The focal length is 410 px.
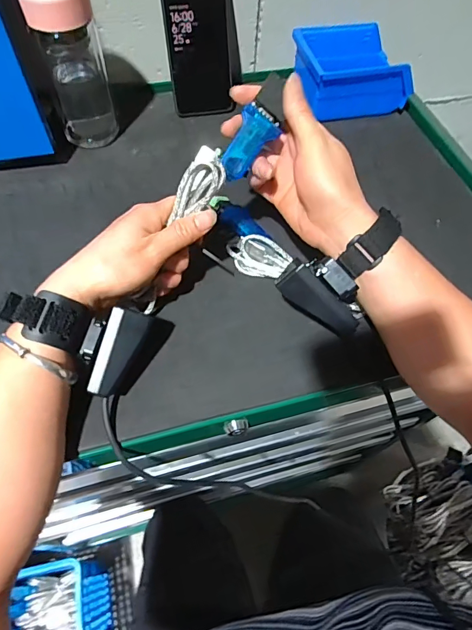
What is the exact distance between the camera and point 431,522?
72.6cm

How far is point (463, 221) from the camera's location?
18.46 inches

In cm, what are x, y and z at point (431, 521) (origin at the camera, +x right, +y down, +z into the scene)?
(34.8, 36.9, 72.5)

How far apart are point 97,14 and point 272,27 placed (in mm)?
226

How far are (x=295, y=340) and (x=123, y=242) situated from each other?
0.546 feet

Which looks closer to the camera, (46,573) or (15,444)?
(15,444)

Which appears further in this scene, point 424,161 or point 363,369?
point 424,161

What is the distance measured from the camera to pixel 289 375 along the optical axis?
348mm

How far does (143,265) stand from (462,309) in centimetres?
24.5

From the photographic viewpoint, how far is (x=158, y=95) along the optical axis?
55.9cm

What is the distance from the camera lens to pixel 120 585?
99.0cm

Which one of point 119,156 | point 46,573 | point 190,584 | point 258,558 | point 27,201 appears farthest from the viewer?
point 46,573

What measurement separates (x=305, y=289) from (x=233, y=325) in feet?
0.271

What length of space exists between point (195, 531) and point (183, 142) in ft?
1.966

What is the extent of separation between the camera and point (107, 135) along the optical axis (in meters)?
0.515

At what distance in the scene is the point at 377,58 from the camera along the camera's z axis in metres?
0.573

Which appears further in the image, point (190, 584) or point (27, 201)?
point (190, 584)

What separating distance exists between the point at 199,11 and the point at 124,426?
1.560 feet

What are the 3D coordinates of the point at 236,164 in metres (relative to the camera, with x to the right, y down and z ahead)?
(0.000, -0.126, 0.342)

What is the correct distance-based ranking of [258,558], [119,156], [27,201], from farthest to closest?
[258,558], [119,156], [27,201]

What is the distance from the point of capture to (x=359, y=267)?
1.052 feet

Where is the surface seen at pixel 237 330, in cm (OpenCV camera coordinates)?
(0.1, 1.4, 37.0)

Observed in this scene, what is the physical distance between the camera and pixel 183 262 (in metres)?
0.348
